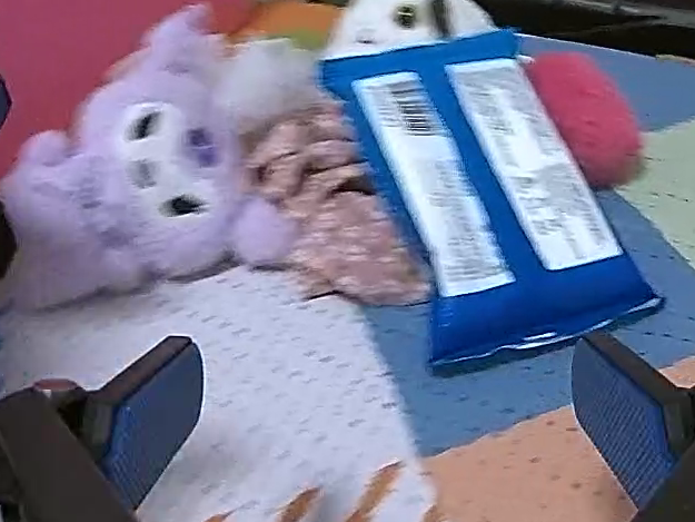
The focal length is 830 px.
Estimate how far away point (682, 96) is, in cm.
41.0
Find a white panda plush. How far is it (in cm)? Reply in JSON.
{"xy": [394, 12], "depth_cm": 33.7}
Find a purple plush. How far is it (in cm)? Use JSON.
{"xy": [133, 198], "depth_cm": 28.6}
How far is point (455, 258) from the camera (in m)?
0.266
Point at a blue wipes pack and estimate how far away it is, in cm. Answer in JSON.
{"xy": [467, 158], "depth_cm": 29.2}
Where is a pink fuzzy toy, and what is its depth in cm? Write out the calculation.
Location: (597, 122)
Opposite edges: (555, 52), (628, 179)
Size in pixels = √((628 − 555)² + (179 − 52)²) = 146 px
Physical size ≈ 6.2 cm
Distance from the camera = focal length × physical size ÷ size in pixels = 830 × 6.2 ÷ 146 = 35.2 cm
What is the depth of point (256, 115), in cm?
32.9
